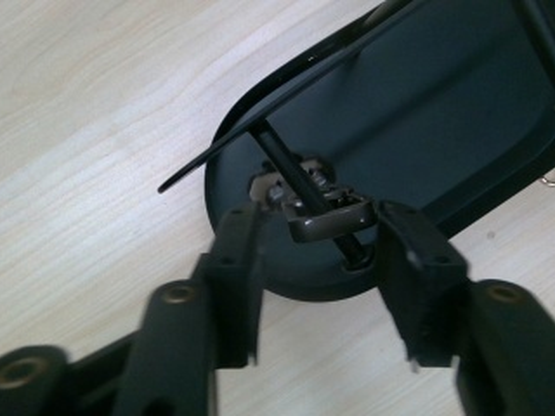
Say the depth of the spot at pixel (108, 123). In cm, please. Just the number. 25.1
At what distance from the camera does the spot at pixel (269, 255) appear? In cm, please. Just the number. 26.7
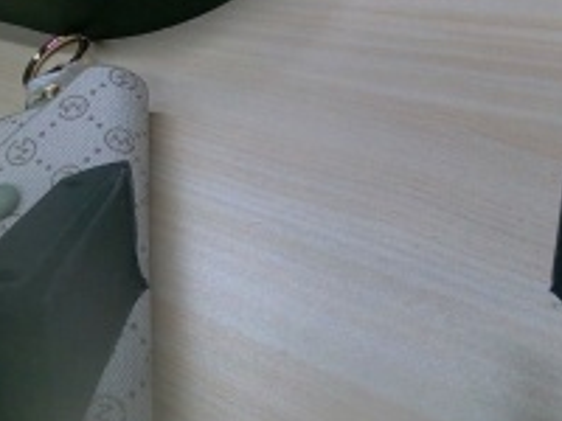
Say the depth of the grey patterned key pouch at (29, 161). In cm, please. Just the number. 16.5
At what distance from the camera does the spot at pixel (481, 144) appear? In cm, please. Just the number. 16.4
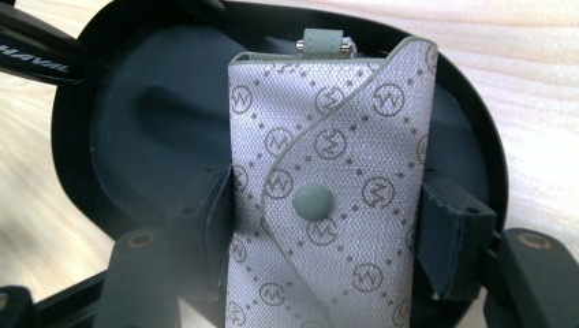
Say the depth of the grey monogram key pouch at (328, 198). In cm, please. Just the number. 7.9
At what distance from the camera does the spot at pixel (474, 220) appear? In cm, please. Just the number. 6.5
